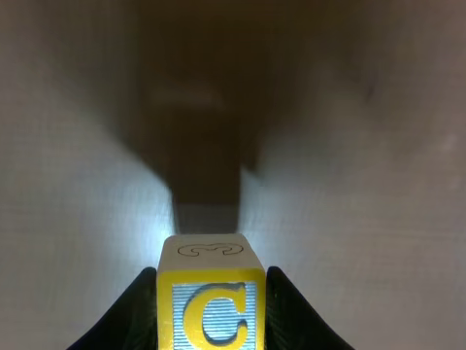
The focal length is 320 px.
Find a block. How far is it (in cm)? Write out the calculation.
Location: (210, 270)
Endpoints: (157, 292), (264, 292)
Apparent size = 264 − 157 = 107 px
True size ≈ 2.8 cm
Distance from the camera = focal length × true size / apparent size = 320 × 2.8 / 107 = 8.4 cm
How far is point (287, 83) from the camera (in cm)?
10.7
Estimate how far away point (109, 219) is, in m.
0.126
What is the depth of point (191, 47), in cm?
10.2
